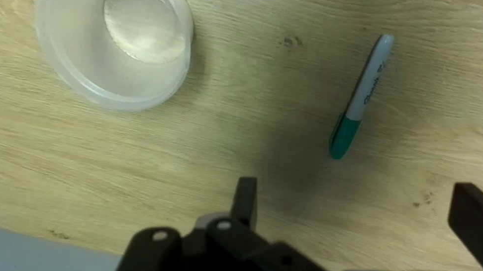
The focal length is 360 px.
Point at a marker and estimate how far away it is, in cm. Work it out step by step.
Position in the image: (347, 126)
Edge pixels: (332, 158), (388, 34)
Size in pixels = √((388 − 332)² + (158 − 34)²) = 136 px
True size ≈ 13.9 cm
Distance = focal length × true size / size in pixels = 360 × 13.9 / 136 = 36.8 cm
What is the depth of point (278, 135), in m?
0.41
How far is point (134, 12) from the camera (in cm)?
34.5
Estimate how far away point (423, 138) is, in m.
0.41
